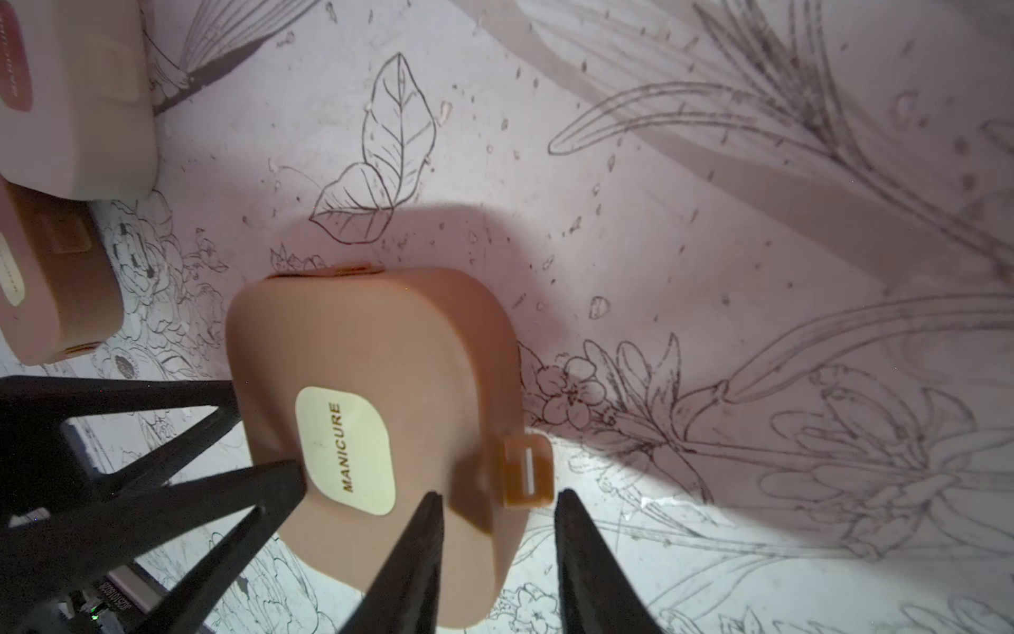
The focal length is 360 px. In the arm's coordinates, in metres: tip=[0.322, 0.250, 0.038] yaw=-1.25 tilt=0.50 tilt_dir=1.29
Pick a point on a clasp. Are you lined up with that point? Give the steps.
Clasp: at (526, 468)
Where the gripper would land: (501, 512)
Offset right in the picture ≈ 0.006 m
Offset up in the picture ≈ 0.011 m
Picture right, in the arm's axes = (cos(yaw), sin(yaw)) = (cos(-1.25), sin(-1.25)) = (0.315, -0.949)
Picture up, in the arm's axes = (-sin(yaw), cos(yaw)) = (0.949, 0.315)
Move = offset right · picture right + offset up · picture up = 0.006 · (0.315, -0.949) + 0.011 · (0.949, 0.315) = (0.012, -0.002) m
New position = tip + move = (0.322, 0.250) + (0.012, -0.002) = (0.334, 0.248) m
Length of the move = √(0.012² + (-0.002)²) = 0.012 m
Lined up (within 0.02 m)? 0.012 < 0.02, so yes
